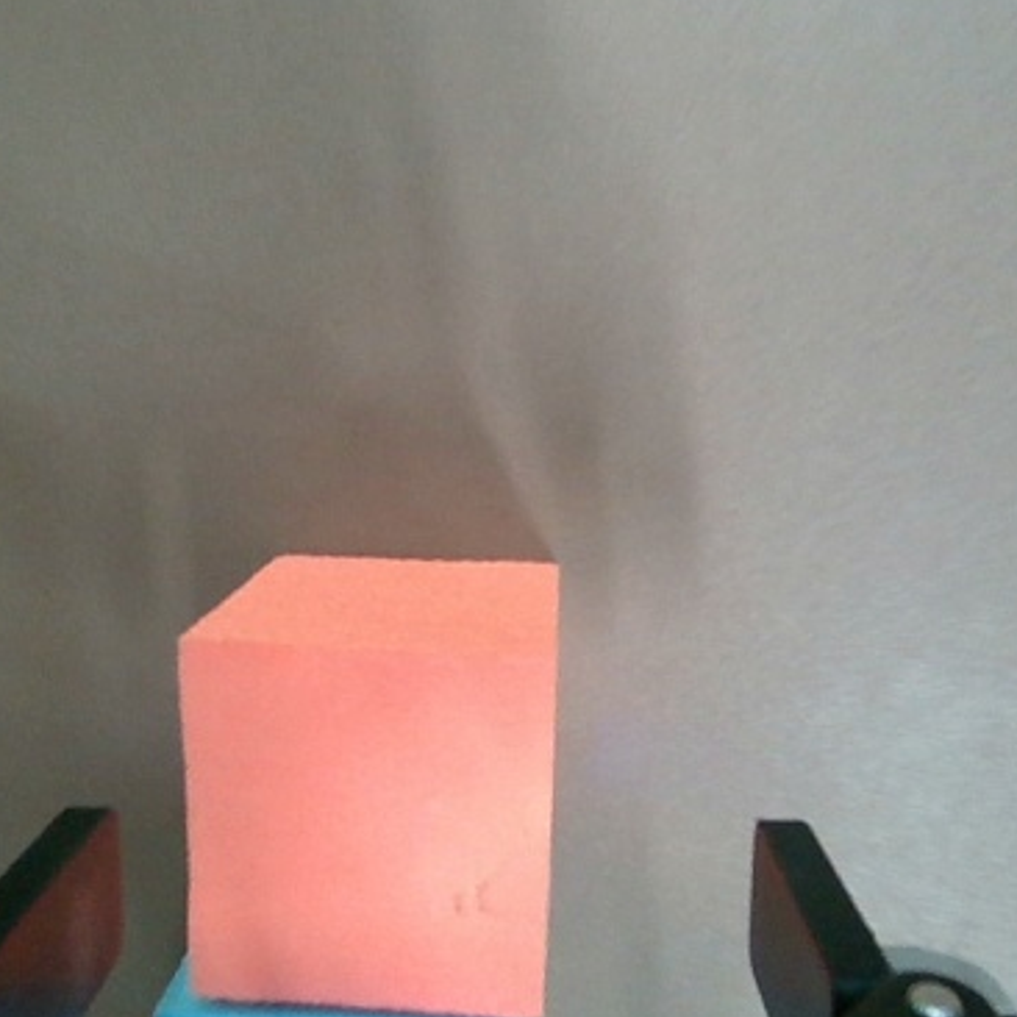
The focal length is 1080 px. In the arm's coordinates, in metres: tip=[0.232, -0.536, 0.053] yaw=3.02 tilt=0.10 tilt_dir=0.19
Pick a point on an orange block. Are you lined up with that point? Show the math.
Orange block: at (373, 790)
Where the gripper would land: (438, 875)
Gap right in the image ≈ -0.009 m
Gap up in the image ≈ 0.014 m
Image right, in the arm's axes = (cos(yaw), sin(yaw)) = (cos(3.02), sin(3.02)) = (-0.993, 0.121)
Image up, in the arm's axes = (-sin(yaw), cos(yaw)) = (-0.121, -0.993)
Move = gap right * image right + gap up * image up = -0.009 * (-0.993, 0.121) + 0.014 * (-0.121, -0.993) = (0.007, -0.015) m
Target = tip + move = (0.232, -0.536) + (0.007, -0.015) = (0.239, -0.551) m
Distance to move = sqrt(0.007^2 + (-0.015)^2) = 0.017 m
Lined up (within 0.02 m)? 0.017 < 0.02, so yes
